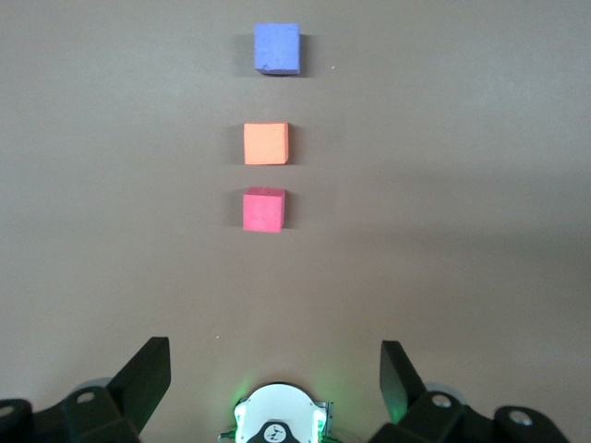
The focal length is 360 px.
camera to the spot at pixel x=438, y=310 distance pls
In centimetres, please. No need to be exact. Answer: 66 cm
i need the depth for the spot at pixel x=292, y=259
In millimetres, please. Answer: 646 mm
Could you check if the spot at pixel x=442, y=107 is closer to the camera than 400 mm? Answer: no
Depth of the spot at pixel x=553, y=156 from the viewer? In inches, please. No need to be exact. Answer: 23 in
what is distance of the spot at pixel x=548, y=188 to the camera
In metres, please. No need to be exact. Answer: 0.59 m
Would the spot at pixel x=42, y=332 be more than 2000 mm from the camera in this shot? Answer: no
